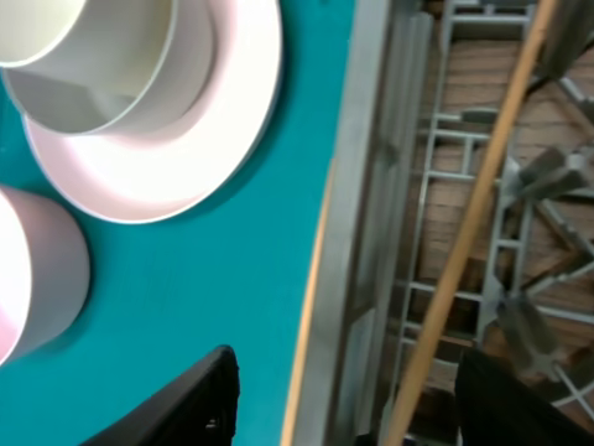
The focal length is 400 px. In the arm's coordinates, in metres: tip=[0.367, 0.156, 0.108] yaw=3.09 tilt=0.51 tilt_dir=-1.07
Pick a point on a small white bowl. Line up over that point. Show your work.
Small white bowl: pixel (11, 212)
Where the gripper would land: (390, 313)
Error right in the picture ≈ -0.214 m
Error up in the picture ≈ 0.039 m
Picture right, in the arm's axes = (cos(yaw), sin(yaw)) = (cos(3.09), sin(3.09)) = (-0.999, 0.052)
Picture up, in the arm's axes = (-sin(yaw), cos(yaw)) = (-0.052, -0.999)
Move = error right × picture right + error up × picture up = -0.214 × (-0.999, 0.052) + 0.039 × (-0.052, -0.999) = (0.212, -0.050) m
Target = tip + move = (0.367, 0.156) + (0.212, -0.050) = (0.579, 0.106) m
Length of the move = √(0.212² + (-0.050)²) = 0.218 m
Lined up already (within 0.02 m)? 0.218 ≥ 0.02, so no
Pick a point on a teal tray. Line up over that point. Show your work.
Teal tray: pixel (202, 273)
Where the gripper would land: (390, 313)
Error right in the picture ≈ -0.124 m
Error up in the picture ≈ 0.003 m
Picture right, in the arm's axes = (cos(yaw), sin(yaw)) = (cos(3.09), sin(3.09)) = (-0.999, 0.052)
Picture up, in the arm's axes = (-sin(yaw), cos(yaw)) = (-0.052, -0.999)
Move = error right × picture right + error up × picture up = -0.124 × (-0.999, 0.052) + 0.003 × (-0.052, -0.999) = (0.124, -0.009) m
Target = tip + move = (0.367, 0.156) + (0.124, -0.009) = (0.491, 0.147) m
Length of the move = √(0.124² + (-0.009)²) = 0.124 m
Lined up already (within 0.02 m)? 0.124 ≥ 0.02, so no
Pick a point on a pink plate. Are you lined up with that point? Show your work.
Pink plate: pixel (133, 179)
Where the gripper would land: (390, 313)
Error right in the picture ≈ -0.170 m
Error up in the picture ≈ 0.060 m
Picture right, in the arm's axes = (cos(yaw), sin(yaw)) = (cos(3.09), sin(3.09)) = (-0.999, 0.052)
Picture up, in the arm's axes = (-sin(yaw), cos(yaw)) = (-0.052, -0.999)
Move = error right × picture right + error up × picture up = -0.170 × (-0.999, 0.052) + 0.060 × (-0.052, -0.999) = (0.167, -0.069) m
Target = tip + move = (0.367, 0.156) + (0.167, -0.069) = (0.534, 0.087) m
Length of the move = √(0.167² + (-0.069)²) = 0.181 m
Lined up (within 0.02 m)? 0.181 ≥ 0.02, so no
